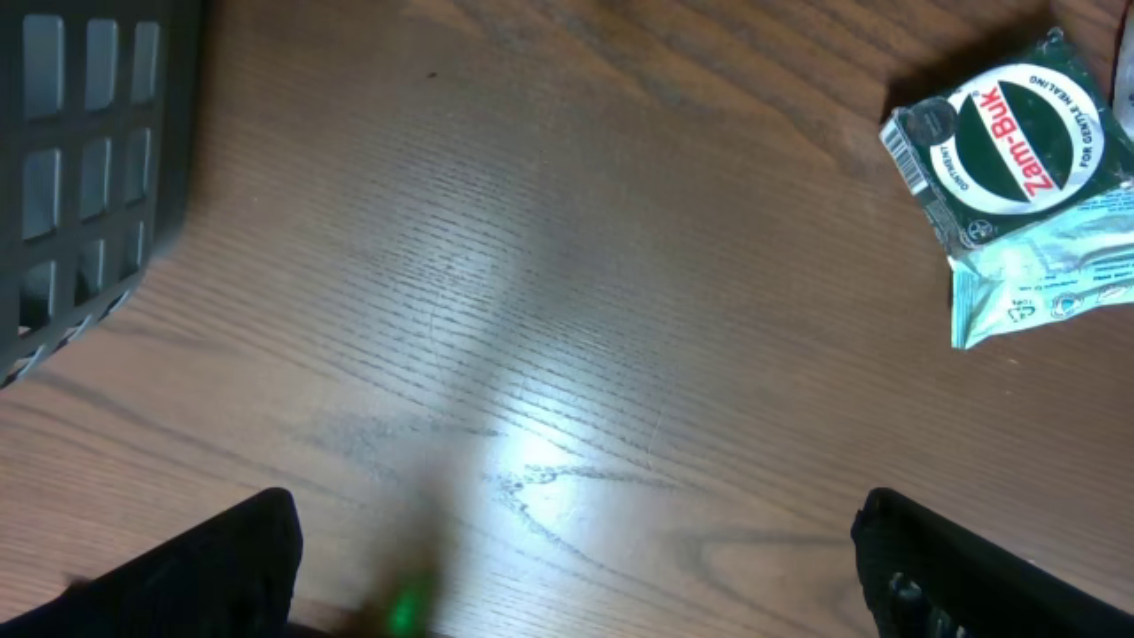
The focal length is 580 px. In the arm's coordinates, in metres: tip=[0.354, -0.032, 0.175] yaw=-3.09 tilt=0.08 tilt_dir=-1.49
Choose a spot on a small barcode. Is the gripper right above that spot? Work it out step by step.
Small barcode: at (899, 149)
Where the gripper would land: (571, 247)
Error right in the picture ≈ 0.132 m
Error up in the picture ≈ 0.047 m
Picture right, in the arm's axes = (cos(yaw), sin(yaw)) = (cos(-3.09), sin(-3.09)) = (-0.999, -0.052)
Picture up, in the arm's axes = (-sin(yaw), cos(yaw)) = (0.052, -0.999)
Move = error right · picture right + error up · picture up = 0.132 · (-0.999, -0.052) + 0.047 · (0.052, -0.999) = (-0.129, -0.054) m
New position = tip + move = (0.354, -0.032) + (-0.129, -0.054) = (0.225, -0.086) m
Distance to move = √((-0.129)² + (-0.054)²) = 0.140 m
Lined up (within 0.02 m)? 0.140 ≥ 0.02, so no
